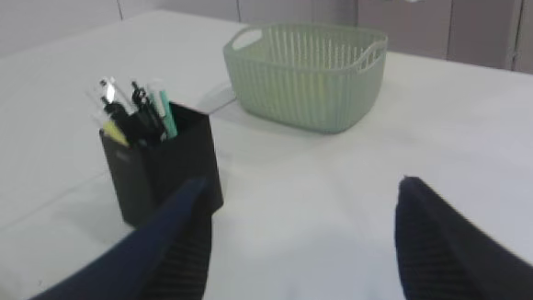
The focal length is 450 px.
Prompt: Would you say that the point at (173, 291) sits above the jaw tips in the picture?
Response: No

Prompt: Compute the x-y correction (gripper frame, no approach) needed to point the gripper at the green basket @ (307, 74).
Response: Right 0.010 m, down 0.097 m

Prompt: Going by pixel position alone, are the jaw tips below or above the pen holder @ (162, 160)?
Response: Below

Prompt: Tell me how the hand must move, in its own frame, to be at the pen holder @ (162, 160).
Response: Left 0.117 m, down 0.119 m, forward 0.240 m

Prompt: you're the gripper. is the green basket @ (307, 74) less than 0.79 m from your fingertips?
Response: Yes

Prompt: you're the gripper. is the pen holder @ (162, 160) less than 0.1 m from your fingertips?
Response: No

